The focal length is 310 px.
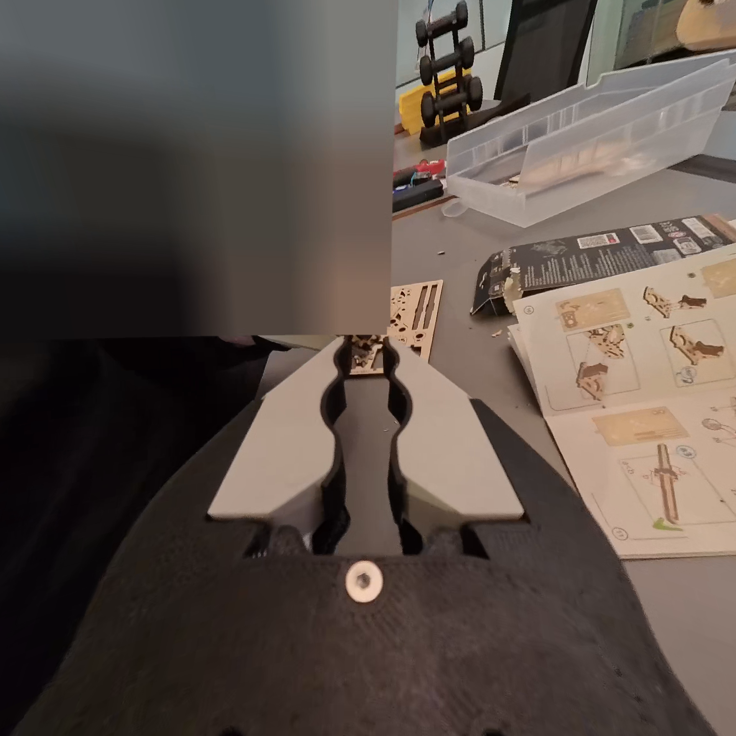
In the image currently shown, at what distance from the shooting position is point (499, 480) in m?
0.070

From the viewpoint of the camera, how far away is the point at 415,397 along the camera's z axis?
0.095 m

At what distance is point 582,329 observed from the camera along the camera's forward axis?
0.213 m

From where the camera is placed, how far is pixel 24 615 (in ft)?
0.516

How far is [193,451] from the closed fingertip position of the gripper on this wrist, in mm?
228

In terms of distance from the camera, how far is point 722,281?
197 mm

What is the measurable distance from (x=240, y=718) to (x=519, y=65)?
1.958m

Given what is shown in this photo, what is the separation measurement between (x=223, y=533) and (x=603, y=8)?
18.808ft

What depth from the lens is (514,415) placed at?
0.744 ft

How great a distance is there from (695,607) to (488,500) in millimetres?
153

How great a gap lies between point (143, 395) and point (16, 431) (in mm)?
86

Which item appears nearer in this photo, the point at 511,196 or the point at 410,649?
the point at 410,649

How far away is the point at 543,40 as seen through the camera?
47.34 inches

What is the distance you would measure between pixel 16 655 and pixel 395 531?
0.657 ft

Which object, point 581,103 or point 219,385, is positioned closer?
point 219,385

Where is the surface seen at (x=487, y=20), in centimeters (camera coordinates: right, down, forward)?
(140.3, -407.9, 362.8)

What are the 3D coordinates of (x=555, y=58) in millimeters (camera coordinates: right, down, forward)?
(705, -1165, 1162)

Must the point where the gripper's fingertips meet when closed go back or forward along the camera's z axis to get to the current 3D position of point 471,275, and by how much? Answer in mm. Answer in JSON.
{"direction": "forward", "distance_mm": 233}

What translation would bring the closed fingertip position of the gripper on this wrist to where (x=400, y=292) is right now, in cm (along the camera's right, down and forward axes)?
(4.2, -8.3, 24.9)

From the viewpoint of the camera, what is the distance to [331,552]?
7.74 inches

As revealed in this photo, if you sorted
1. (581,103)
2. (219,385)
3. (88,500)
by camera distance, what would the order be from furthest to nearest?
(581,103) > (219,385) > (88,500)

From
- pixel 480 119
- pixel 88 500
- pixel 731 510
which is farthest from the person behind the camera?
pixel 480 119

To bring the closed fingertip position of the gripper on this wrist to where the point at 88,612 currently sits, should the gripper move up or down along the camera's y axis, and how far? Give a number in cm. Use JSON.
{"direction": "down", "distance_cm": 5.4}

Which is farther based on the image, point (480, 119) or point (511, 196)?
point (480, 119)

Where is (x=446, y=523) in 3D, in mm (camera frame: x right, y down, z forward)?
(17, 33, 65)

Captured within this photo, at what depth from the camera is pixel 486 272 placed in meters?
0.348

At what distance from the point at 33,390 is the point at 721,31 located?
49.0 centimetres
